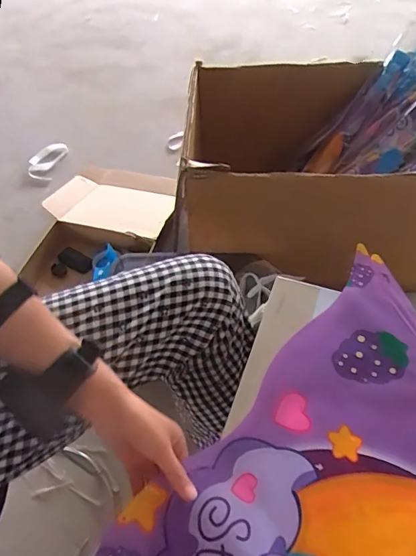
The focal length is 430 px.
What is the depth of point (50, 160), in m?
1.487
